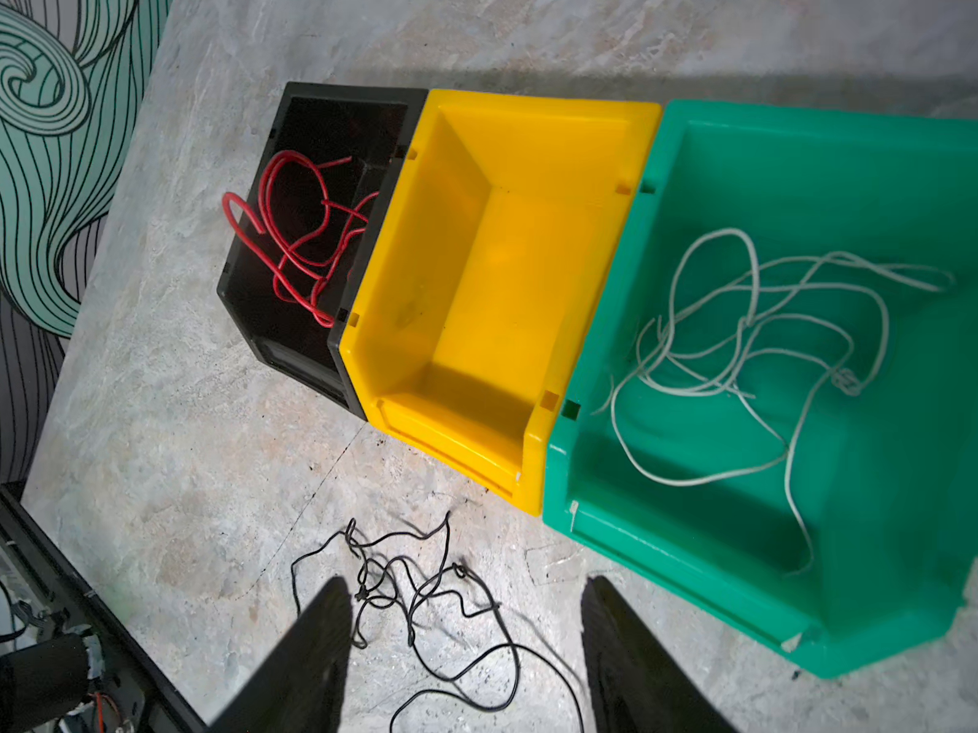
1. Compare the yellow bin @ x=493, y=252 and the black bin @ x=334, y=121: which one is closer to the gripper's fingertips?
yellow bin
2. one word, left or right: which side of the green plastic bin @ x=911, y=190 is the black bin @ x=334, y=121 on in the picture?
left
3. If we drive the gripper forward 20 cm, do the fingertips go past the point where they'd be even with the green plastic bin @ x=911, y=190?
Yes.
